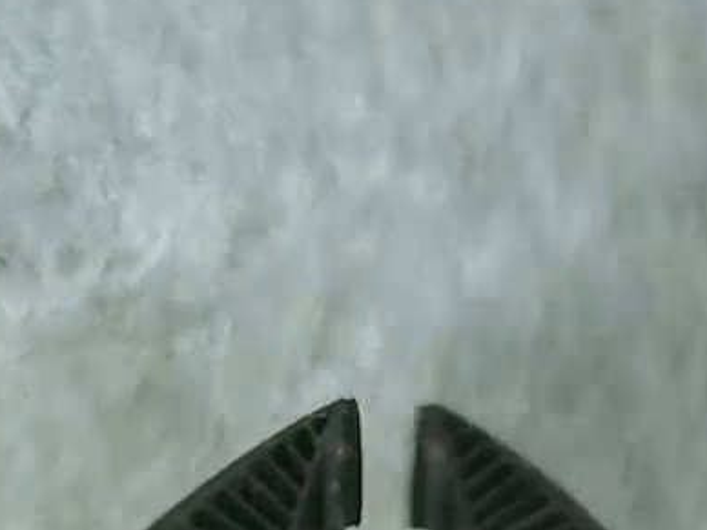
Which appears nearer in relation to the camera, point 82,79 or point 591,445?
point 82,79

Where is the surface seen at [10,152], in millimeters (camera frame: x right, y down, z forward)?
(-66, -22, 165)

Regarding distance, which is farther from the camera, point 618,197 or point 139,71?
point 618,197

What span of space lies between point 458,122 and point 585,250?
46mm

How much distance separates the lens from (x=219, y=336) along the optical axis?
18.3 centimetres

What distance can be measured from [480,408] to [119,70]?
112mm

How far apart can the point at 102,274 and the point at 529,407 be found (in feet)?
0.348

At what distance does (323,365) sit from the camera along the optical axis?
0.190m

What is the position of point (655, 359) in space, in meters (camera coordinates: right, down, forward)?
(0.078, 0.025, 0.210)

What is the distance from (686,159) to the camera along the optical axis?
196 mm

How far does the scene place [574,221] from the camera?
0.194m

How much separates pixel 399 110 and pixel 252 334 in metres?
0.059

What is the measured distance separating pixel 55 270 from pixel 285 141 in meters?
0.054

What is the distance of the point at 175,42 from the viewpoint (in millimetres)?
166

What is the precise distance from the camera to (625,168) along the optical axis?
19.3cm

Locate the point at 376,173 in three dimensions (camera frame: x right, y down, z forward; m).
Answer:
(0.005, -0.020, 0.181)

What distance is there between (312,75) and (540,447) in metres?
0.109

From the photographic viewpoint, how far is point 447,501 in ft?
0.364

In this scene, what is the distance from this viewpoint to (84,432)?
0.182m

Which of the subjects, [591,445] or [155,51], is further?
[591,445]

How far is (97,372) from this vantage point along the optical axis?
0.589 ft
